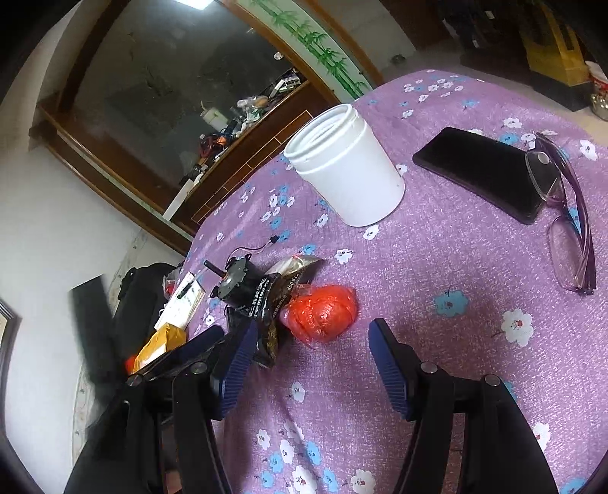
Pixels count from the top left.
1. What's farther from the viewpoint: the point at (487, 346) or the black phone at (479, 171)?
The black phone at (479, 171)
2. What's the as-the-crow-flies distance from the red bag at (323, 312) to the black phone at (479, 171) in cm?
19 centimeters
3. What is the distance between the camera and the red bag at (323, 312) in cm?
17 centimeters
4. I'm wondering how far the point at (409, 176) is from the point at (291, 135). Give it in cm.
93 centimeters
